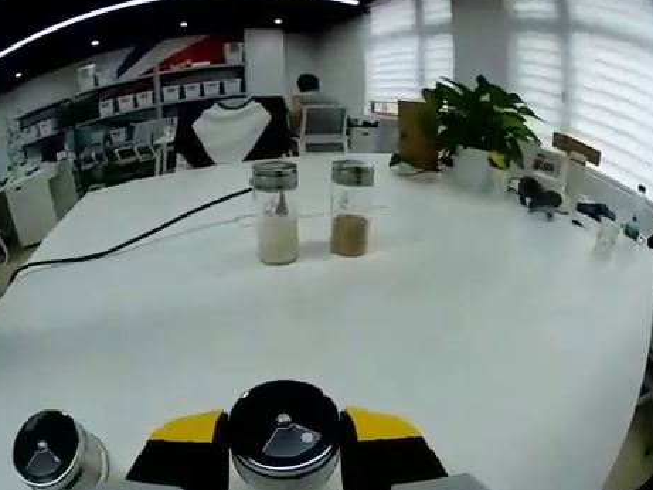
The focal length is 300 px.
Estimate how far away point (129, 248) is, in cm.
44.5
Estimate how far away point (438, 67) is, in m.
2.19
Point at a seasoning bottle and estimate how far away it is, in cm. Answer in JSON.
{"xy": [351, 177], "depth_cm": 34.3}
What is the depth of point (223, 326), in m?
0.29
